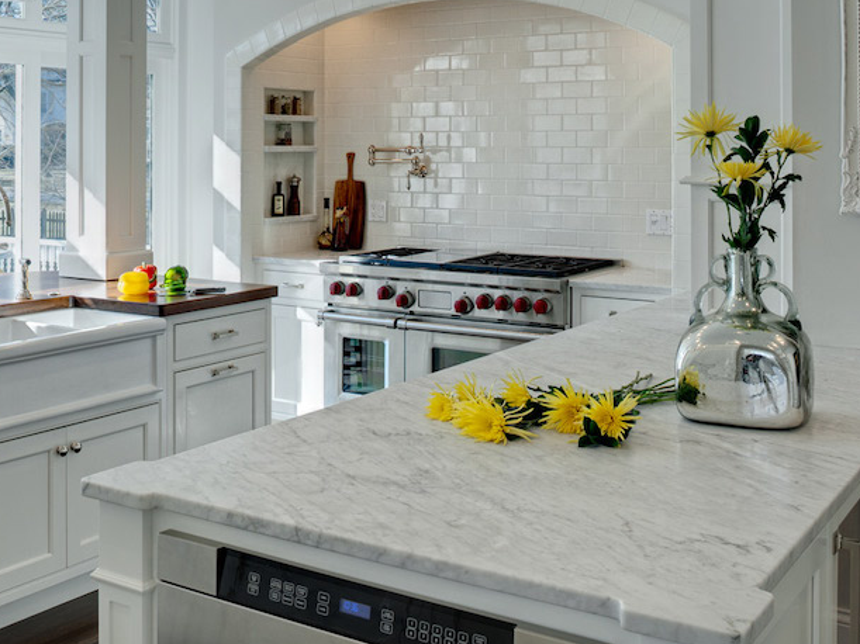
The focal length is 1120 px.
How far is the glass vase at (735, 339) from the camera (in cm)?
212.9
